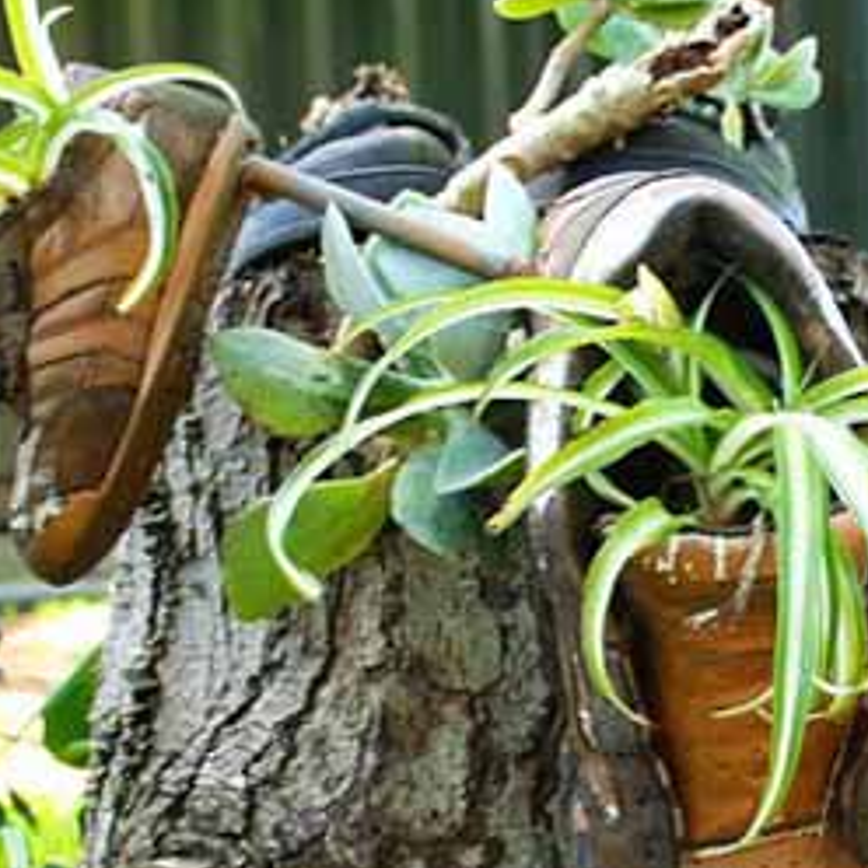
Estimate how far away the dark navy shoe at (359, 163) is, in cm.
184.8
